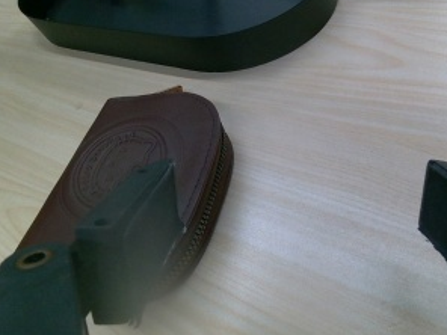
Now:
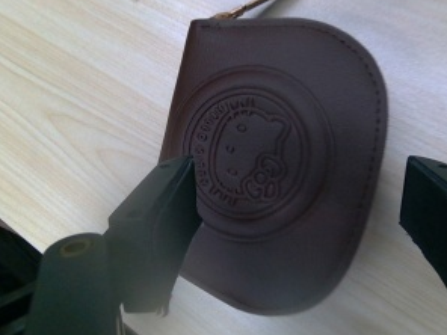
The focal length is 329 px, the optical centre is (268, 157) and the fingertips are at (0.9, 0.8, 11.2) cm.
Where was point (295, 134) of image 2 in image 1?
[158, 148]
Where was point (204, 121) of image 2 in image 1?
[97, 149]
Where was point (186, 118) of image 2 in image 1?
[84, 150]
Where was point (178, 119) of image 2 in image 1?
[78, 153]
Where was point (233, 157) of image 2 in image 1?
[112, 168]
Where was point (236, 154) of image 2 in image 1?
[115, 166]
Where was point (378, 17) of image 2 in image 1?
[232, 103]
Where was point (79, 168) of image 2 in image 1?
out of view
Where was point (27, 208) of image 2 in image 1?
out of view
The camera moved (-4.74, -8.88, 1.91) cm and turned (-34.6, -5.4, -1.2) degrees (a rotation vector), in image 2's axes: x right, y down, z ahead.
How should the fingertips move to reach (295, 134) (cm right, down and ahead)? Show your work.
Same point in image 1: (158, 148)
Lens distortion: small
With the camera's turn undone = (158, 148) rotated by (34.6, 5.4, 1.2) degrees = (174, -82)
Shift in y = -82 − 134 = -216 px
Pixels from centre = -82 − 157 = -239 px
Depth = (focal length × move down − pixels from centre × move ahead) ÷ shift = (329 × (-8.88) − (-239) × 1.91) ÷ (-216) = (-2921.52 − (-456.49)) ÷ (-216) = -2465.03 ÷ (-216) = 11.4 cm
Right of the camera = (x − centre x) × depth ÷ focal length = (295 − 268) × 11.4 ÷ 329 = 0.9 cm
Down from the camera = (y − centre y) × depth ÷ focal length = (134 − 157) × 11.4 ÷ 329 = -0.8 cm
Offset = (right, down, depth) − fingertips = (0.9, -0.8, 11.4) − (0.9, 0.8, 11.2) = (0.0, -1.6, 0.2) cm
Would closing now pinch that exact spot? maybe
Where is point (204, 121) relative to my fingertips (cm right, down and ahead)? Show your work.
Same point in image 1: (97, 149)
Lens distortion: small
With the camera's turn undone = (97, 149) rotated by (34.6, 5.4, 1.2) degrees = (104, -80)
Shift in y = -80 − 121 = -201 px
Pixels from centre = -80 − 157 = -237 px
Depth = (focal length × move down − pixels from centre × move ahead) ÷ shift = (329 × (-8.88) − (-237) × 1.91) ÷ (-201) = (-2921.52 − (-452.67)) ÷ (-201) = -2468.85 ÷ (-201) = 12.3 cm
Right of the camera = (x − centre x) × depth ÷ focal length = (204 − 268) × 12.3 ÷ 329 = -2.4 cm
Down from the camera = (y − centre y) × depth ÷ focal length = (121 − 157) × 12.3 ÷ 329 = -1.3 cm
Offset = (right, down, depth) − fingertips = (-2.4, -1.3, 12.3) − (0.9, 0.8, 11.2) = (-3.3, -2.1, 1.1) cm
Would closing now pinch that exact spot? no
